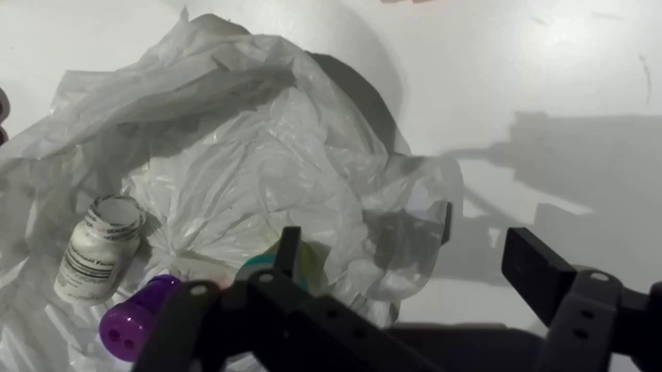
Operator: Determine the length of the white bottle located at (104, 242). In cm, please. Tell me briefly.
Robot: Around 9.1 cm, longest side.
